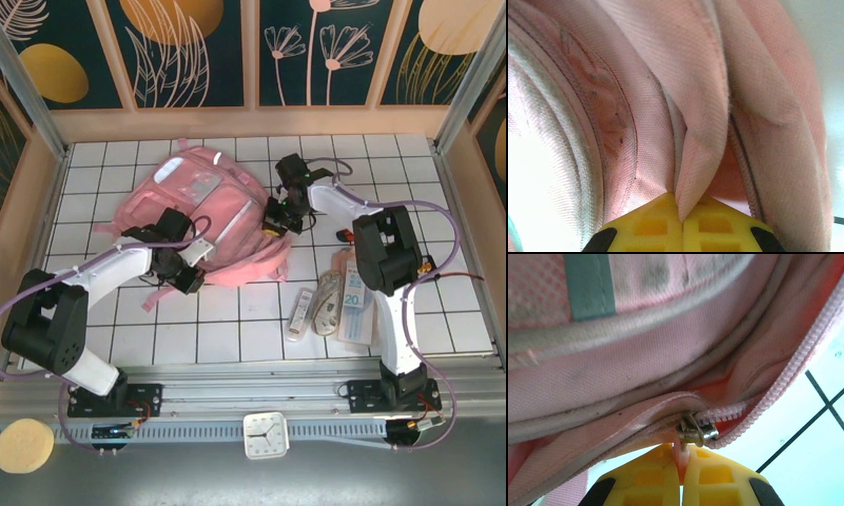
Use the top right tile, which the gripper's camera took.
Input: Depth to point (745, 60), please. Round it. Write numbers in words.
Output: Six centimetres
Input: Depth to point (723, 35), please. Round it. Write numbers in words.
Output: Six centimetres
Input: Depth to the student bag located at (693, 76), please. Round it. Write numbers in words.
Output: Six centimetres
